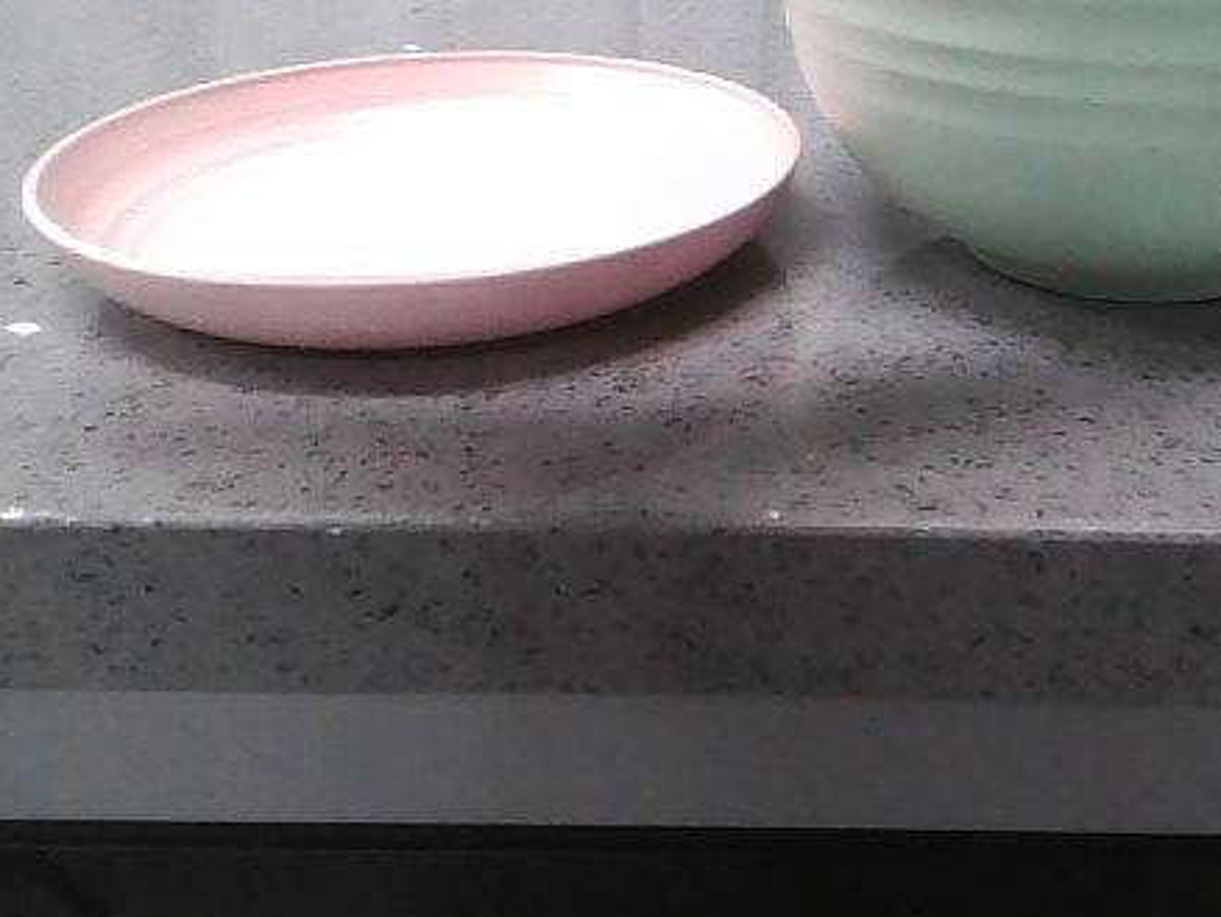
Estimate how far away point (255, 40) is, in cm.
72.2
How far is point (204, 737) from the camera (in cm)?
29.6
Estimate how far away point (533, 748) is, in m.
0.297
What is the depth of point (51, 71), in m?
0.869
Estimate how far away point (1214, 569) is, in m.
0.253
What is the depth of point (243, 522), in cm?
25.5
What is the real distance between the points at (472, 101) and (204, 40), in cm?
51.3
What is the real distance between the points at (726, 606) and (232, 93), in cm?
26.3
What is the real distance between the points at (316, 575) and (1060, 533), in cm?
13.9
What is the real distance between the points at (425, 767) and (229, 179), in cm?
20.1
